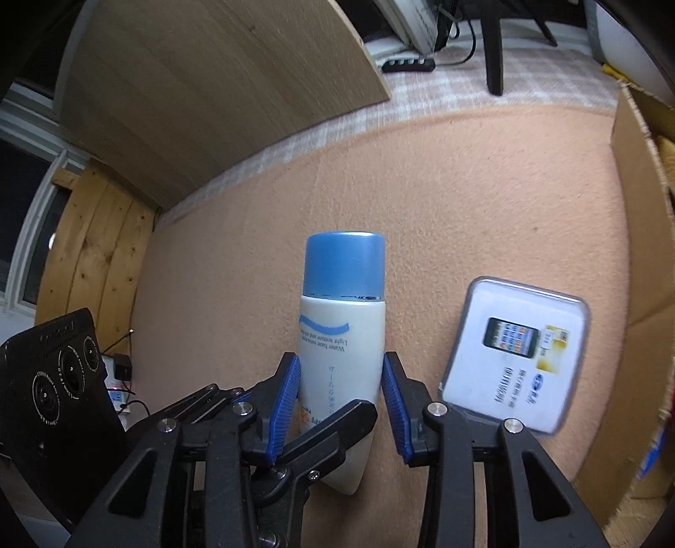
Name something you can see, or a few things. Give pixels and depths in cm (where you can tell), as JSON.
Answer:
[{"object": "wooden board", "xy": [211, 84], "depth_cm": 21.4}, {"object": "flat white case", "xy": [515, 354]}, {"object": "blue cap", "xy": [344, 266], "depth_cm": 9.7}]

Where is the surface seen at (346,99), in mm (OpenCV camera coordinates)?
(9, -206, 225)

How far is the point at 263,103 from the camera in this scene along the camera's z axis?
24.1 cm

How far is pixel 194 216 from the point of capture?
10.63 inches

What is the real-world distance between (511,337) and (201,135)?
1.378 ft

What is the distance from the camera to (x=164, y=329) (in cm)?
24.1

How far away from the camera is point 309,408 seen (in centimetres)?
10.4

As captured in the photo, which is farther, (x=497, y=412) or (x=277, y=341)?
(x=277, y=341)

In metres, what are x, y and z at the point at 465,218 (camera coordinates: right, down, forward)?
(0.063, -0.036, 0.114)

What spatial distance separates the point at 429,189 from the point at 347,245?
0.07m

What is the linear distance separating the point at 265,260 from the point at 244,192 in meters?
0.09

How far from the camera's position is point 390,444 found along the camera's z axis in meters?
0.11

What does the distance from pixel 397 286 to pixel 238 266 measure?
127 millimetres

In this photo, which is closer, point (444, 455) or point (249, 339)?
point (444, 455)

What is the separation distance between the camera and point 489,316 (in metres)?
0.10

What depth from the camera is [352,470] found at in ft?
0.33

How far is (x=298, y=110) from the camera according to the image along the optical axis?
0.812 feet

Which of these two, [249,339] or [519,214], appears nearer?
[519,214]
